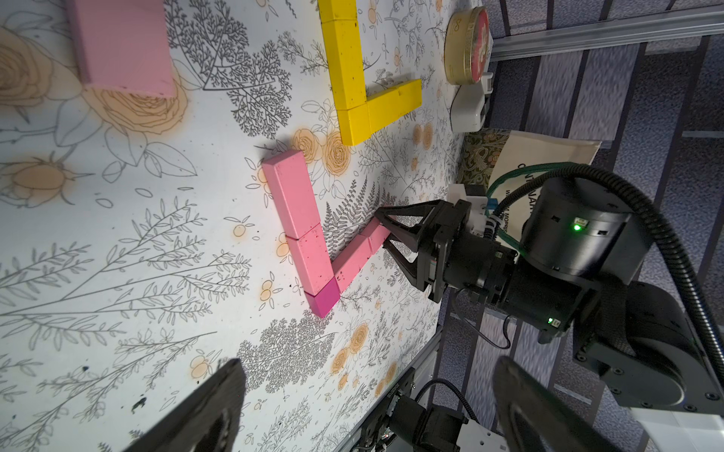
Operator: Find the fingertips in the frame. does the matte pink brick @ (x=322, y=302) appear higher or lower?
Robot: Higher
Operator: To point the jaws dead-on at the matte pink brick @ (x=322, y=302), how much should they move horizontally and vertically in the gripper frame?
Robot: Left by 4.1 cm, down by 8.7 cm
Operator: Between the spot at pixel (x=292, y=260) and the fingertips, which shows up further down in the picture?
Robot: The fingertips
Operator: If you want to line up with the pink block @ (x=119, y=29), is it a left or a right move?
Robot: Left
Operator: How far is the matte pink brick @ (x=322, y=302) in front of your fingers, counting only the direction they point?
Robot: 12.6 cm
